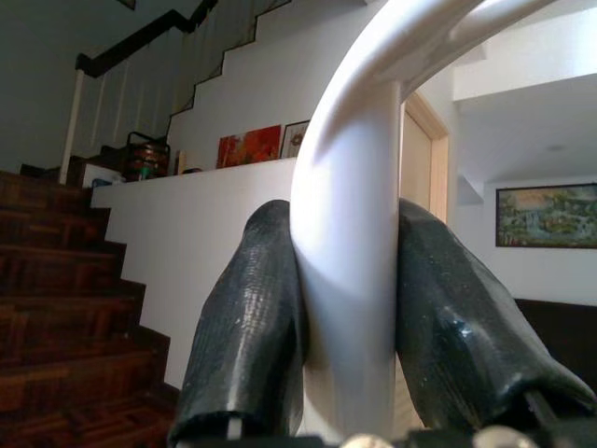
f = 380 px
If I'm looking through this camera, how far away is pixel (311, 190) in centimetres? A rough figure will do.
Answer:
7 cm
How far off is pixel (400, 285) from whoever took this picture in centimetres? A rough figure will do.
Answer:
7 cm
What's the length of the vector from pixel (324, 257) to pixel (381, 107) in centimetres? A rough figure will do.
Answer:
3 cm
